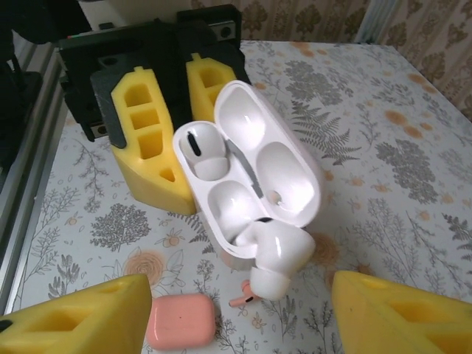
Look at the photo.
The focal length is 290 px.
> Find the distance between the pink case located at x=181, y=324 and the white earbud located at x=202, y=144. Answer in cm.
20.3 cm
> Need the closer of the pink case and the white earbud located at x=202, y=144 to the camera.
the white earbud
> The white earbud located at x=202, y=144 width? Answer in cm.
1.5 cm
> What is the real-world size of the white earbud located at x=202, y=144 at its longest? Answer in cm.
2.1 cm
